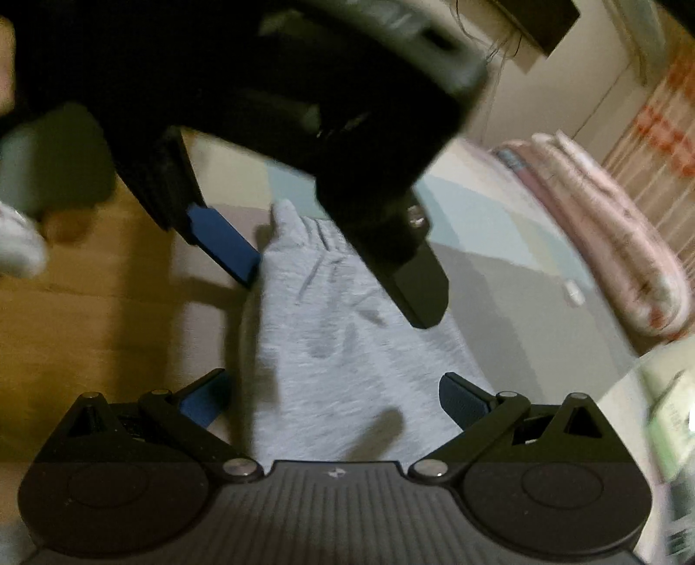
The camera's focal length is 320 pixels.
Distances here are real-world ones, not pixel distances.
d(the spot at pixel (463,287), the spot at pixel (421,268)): 24.1 centimetres
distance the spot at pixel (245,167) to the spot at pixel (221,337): 17.3 centimetres
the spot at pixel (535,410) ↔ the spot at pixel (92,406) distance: 12.8 centimetres
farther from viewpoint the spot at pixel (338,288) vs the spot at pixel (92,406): the spot at pixel (338,288)
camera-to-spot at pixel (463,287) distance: 30.5 centimetres
